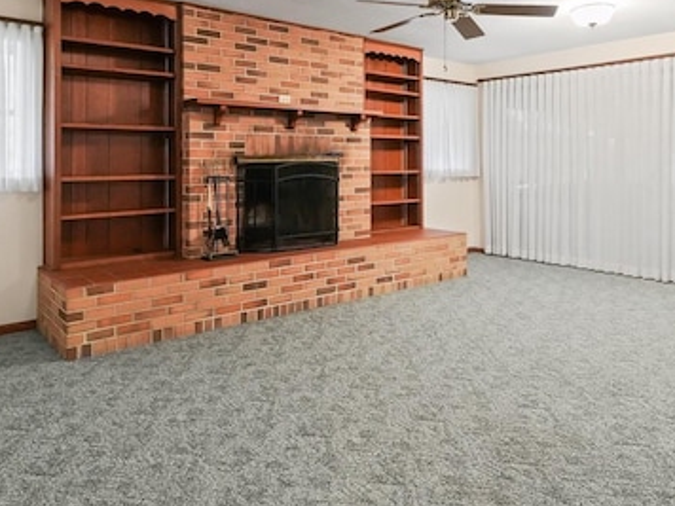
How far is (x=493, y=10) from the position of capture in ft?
11.5

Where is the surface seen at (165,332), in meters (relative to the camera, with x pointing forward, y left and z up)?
(4.10, 1.17, -0.52)

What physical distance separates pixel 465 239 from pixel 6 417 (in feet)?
14.0

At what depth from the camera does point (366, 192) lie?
589 cm

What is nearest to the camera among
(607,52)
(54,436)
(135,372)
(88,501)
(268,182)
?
(88,501)

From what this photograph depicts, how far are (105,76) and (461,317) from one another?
11.2ft

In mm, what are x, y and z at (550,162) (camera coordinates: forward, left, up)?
(6490, -2538, 1091)

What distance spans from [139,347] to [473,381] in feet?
7.15

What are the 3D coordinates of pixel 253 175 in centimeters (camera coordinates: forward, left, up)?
(492, 72, 69)

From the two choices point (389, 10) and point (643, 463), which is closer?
point (643, 463)

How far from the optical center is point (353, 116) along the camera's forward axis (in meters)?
5.67

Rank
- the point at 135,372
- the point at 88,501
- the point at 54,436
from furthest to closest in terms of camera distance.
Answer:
the point at 135,372
the point at 54,436
the point at 88,501

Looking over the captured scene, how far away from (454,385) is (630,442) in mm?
921

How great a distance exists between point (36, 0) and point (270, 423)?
11.8ft

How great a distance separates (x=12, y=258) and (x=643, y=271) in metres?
5.76

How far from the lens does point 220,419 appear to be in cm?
284

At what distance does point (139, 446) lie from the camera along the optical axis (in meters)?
2.61

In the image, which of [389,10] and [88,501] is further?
[389,10]

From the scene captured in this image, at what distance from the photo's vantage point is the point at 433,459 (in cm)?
242

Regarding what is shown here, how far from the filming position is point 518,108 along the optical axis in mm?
6741

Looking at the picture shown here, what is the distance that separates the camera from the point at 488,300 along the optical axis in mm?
4987

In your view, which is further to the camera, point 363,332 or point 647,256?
point 647,256

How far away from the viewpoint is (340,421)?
2781mm
